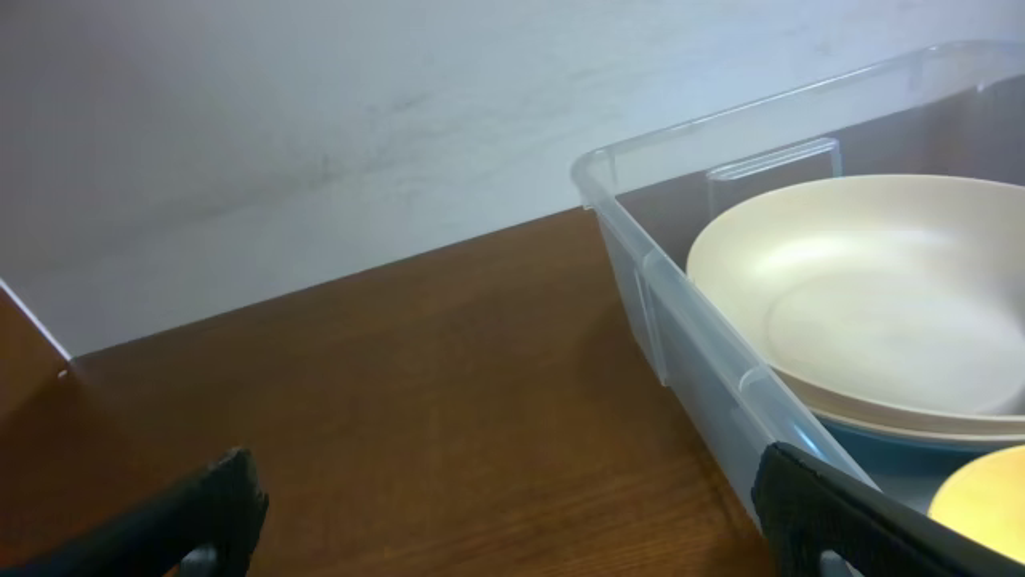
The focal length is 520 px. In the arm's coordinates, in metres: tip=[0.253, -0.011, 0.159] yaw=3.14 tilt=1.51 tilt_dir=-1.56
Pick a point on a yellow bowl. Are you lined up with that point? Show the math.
Yellow bowl: at (977, 505)
Where the gripper would land if it went straight down: below the image
Error right in the image ~ 0.131 m
Error up in the image ~ 0.047 m
Image right, in the arm's axes = (cos(yaw), sin(yaw)) = (cos(3.14), sin(3.14)) = (-1.000, 0.002)
Image up, in the arm's axes = (-sin(yaw), cos(yaw)) = (-0.002, -1.000)
Move = error right * image right + error up * image up = 0.131 * (-1.000, 0.002) + 0.047 * (-0.002, -1.000) = (-0.131, -0.047) m
New position = tip + move = (0.253, -0.011) + (-0.131, -0.047) = (0.122, -0.058) m
Length of the move = sqrt((-0.131)**2 + (-0.047)**2) = 0.139 m
Lined up (within 0.02 m)? 0.139 >= 0.02, so no
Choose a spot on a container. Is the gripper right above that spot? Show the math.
Container: at (920, 114)
Where the gripper would land if it went straight down: below the image
Error right in the image ~ 0.271 m
Error up in the image ~ 0.301 m
Image right, in the arm's axes = (cos(yaw), sin(yaw)) = (cos(3.14), sin(3.14)) = (-1.000, 0.002)
Image up, in the arm's axes = (-sin(yaw), cos(yaw)) = (-0.002, -1.000)
Move = error right * image right + error up * image up = 0.271 * (-1.000, 0.002) + 0.301 * (-0.002, -1.000) = (-0.272, -0.300) m
New position = tip + move = (0.253, -0.011) + (-0.272, -0.300) = (-0.019, -0.311) m
Length of the move = sqrt((-0.272)**2 + (-0.300)**2) = 0.405 m
Lined up (within 0.02 m)? 0.405 >= 0.02, so no
